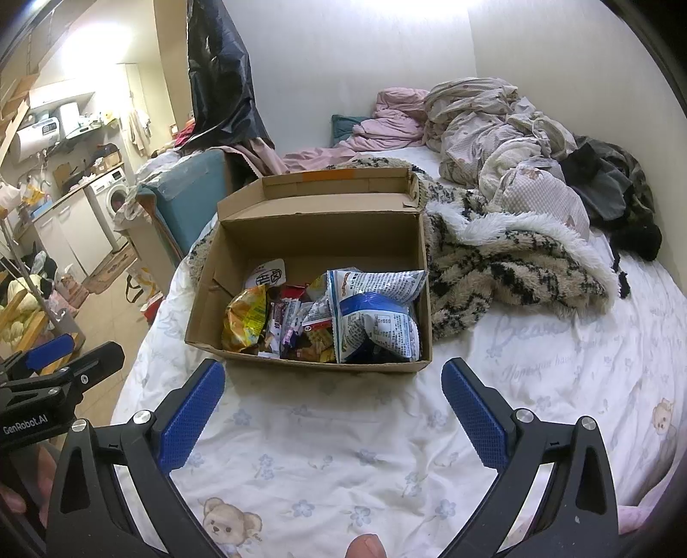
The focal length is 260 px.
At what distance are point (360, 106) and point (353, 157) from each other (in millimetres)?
678

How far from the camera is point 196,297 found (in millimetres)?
305

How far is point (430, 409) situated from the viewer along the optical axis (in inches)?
10.32

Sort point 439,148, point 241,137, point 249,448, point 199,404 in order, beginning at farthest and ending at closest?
point 439,148 > point 241,137 > point 249,448 > point 199,404

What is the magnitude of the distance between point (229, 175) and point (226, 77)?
1.445 feet

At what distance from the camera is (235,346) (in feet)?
0.981

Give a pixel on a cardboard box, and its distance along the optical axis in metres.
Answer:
(300,240), 0.381 metres

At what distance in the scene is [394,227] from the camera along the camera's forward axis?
0.333 m

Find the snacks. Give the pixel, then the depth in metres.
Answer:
[322, 317], 0.308 metres

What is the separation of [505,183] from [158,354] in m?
0.773

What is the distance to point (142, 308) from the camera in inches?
43.71

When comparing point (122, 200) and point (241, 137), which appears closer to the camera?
point (241, 137)

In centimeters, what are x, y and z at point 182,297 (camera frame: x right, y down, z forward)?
(-31.3, 2.5, 48.9)

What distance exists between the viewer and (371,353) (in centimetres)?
27.6

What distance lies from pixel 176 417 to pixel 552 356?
0.399 meters

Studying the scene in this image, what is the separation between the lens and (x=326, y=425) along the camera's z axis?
26.8 cm

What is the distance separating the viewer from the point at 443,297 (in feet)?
1.169

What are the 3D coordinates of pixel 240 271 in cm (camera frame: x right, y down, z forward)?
(-14.9, -2.2, 41.2)

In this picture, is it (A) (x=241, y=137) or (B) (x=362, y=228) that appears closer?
(B) (x=362, y=228)
